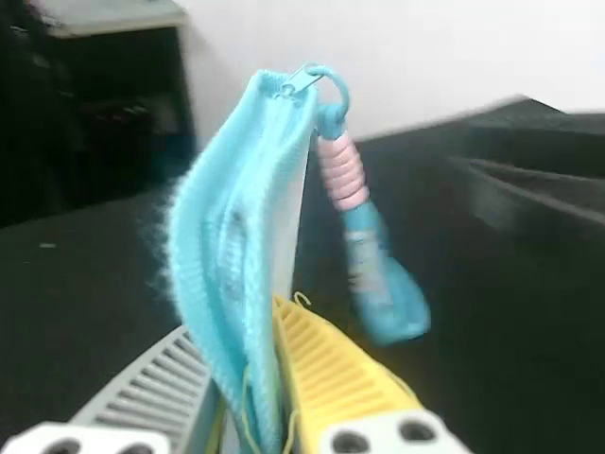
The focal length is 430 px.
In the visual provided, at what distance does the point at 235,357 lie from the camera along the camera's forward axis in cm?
9.8

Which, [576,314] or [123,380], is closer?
[123,380]

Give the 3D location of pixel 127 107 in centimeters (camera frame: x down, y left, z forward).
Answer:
(-41.0, 59.5, 155.7)

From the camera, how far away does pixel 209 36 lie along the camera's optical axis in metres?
1.578

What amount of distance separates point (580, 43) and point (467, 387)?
0.562 m

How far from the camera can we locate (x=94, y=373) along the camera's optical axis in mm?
308

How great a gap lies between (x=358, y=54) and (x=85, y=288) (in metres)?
0.880

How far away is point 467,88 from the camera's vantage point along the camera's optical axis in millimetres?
800

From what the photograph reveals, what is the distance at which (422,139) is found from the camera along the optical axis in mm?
569

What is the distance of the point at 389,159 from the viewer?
53.0cm

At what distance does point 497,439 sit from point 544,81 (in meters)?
0.598

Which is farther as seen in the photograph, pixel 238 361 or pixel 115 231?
pixel 115 231

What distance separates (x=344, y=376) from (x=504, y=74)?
77.3cm

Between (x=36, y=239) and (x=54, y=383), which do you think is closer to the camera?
(x=54, y=383)

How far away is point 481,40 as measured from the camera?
73.8 cm

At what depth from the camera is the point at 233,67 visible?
1561 mm

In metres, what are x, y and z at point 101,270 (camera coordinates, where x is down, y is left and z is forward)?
(0.045, 0.172, 0.390)
